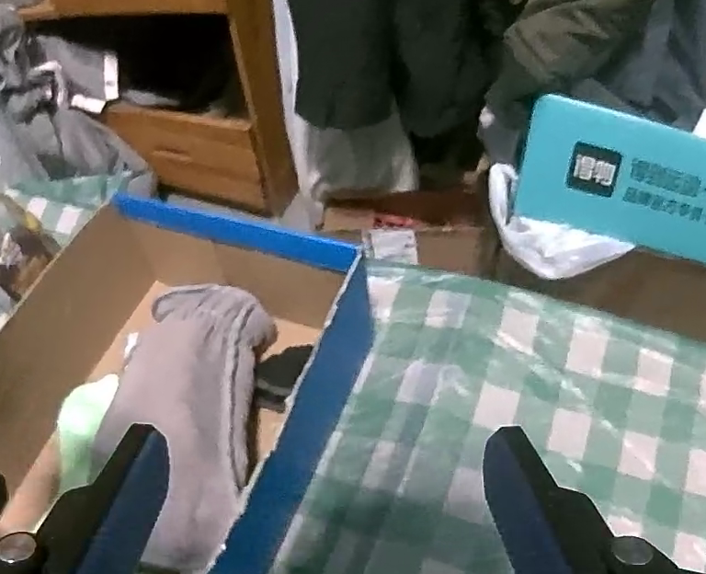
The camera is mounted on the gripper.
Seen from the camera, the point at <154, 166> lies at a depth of 42 inches.
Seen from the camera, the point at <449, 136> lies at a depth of 39 inches.
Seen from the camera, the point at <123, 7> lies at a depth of 31 inches.
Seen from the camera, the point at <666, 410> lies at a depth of 15 inches.
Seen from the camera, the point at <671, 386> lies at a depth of 16 inches.
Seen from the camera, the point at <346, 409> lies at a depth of 16 inches.
